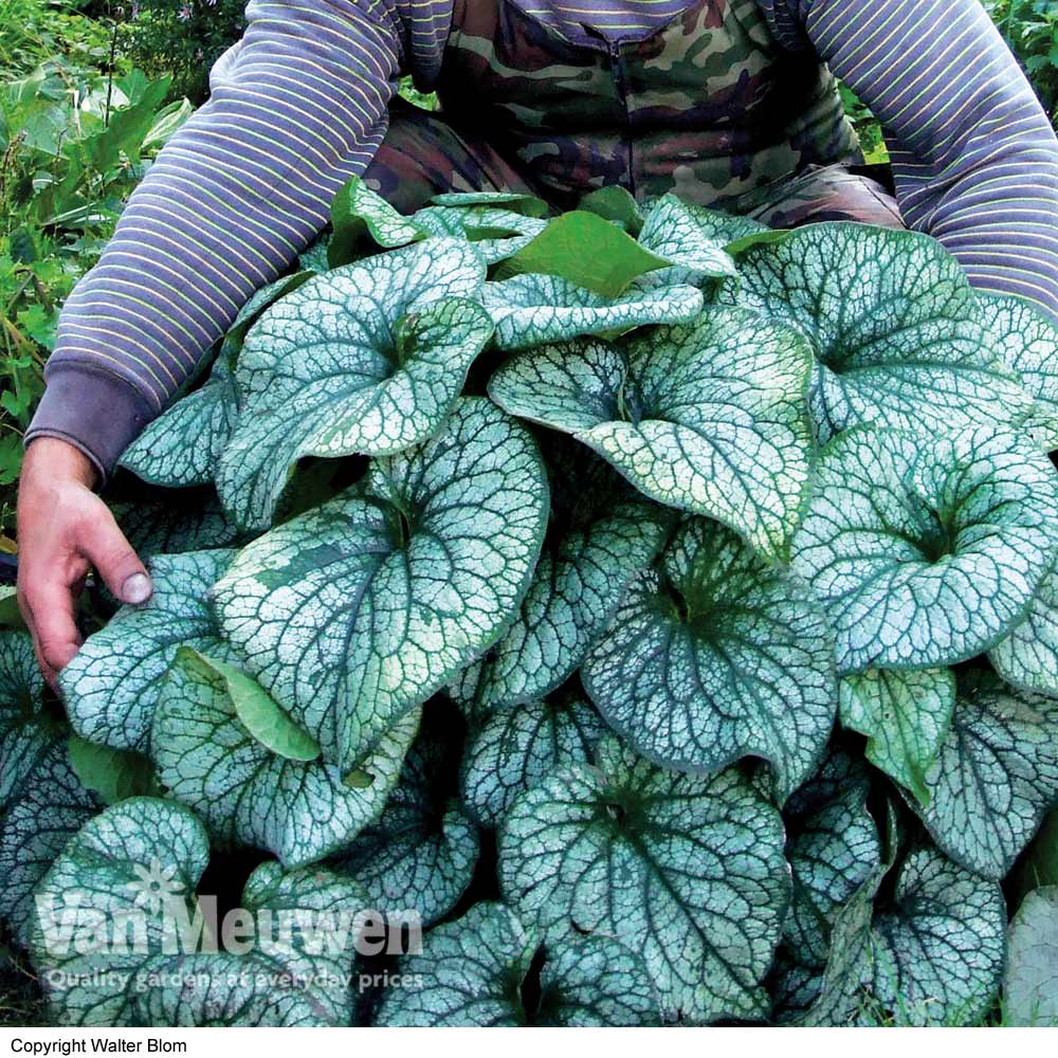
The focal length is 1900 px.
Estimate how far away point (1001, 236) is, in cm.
157.0
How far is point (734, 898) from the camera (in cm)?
136.1
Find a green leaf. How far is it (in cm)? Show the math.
Location: (393, 582)
Edge pixels: (275, 696), (532, 442)
Span in pixels = sqrt((532 - 275)^2 + (696 - 442)^2) = 361 px
Actual span ≈ 25.5 cm
Distance = focal length * actual span / span in pixels = 1900 * 25.5 / 361 = 134.2 cm
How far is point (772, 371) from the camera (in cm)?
137.3
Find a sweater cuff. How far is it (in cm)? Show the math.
Location: (91, 415)
Edge pixels: (40, 400), (143, 429)
Span in pixels = sqrt((143 - 40)^2 + (429 - 400)^2) = 107 px
Actual span ≈ 8.6 cm
Distance = focal length * actual span / span in pixels = 1900 * 8.6 / 107 = 152.7 cm
